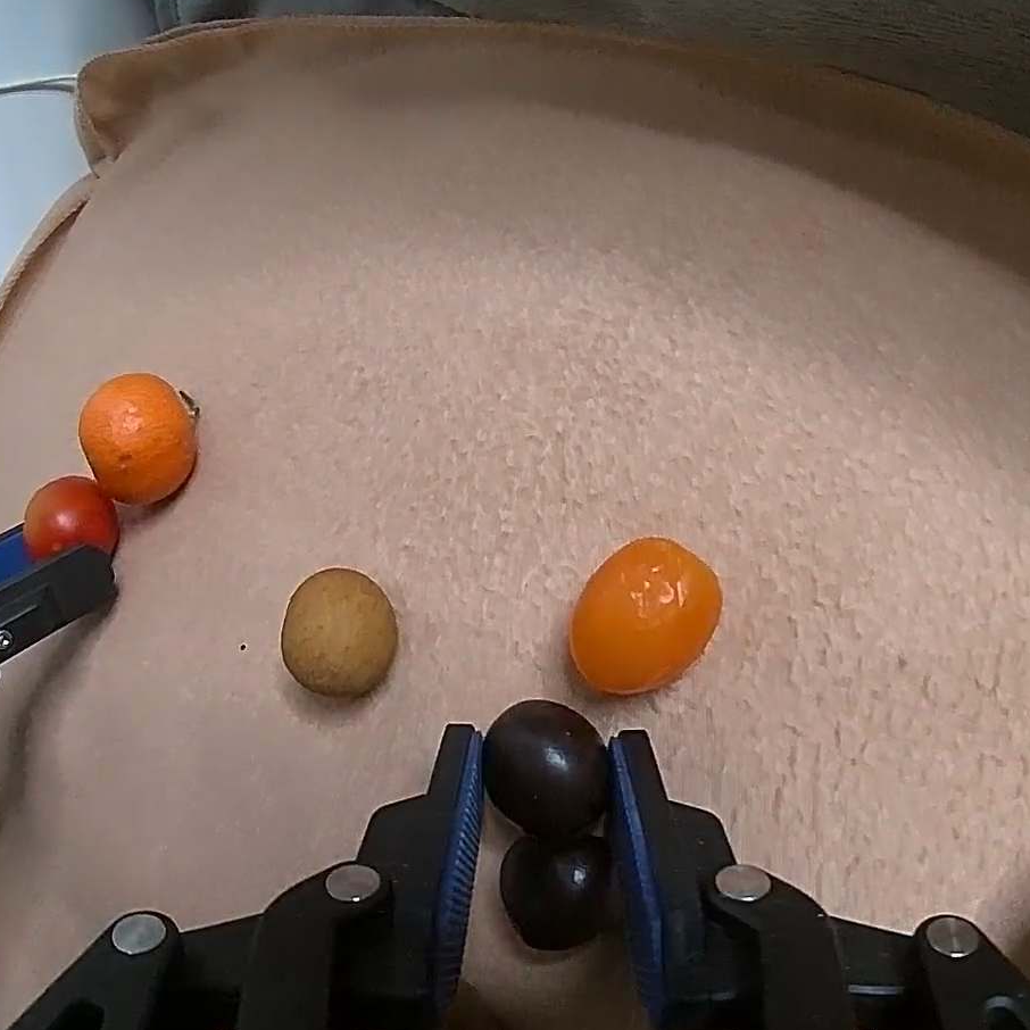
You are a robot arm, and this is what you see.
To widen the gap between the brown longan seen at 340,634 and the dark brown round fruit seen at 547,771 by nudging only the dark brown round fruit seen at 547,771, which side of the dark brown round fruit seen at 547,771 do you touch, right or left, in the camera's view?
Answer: left
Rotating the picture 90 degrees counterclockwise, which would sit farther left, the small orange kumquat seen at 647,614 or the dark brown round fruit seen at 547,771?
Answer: the small orange kumquat
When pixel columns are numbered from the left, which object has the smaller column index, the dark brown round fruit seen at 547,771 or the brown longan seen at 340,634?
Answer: the brown longan
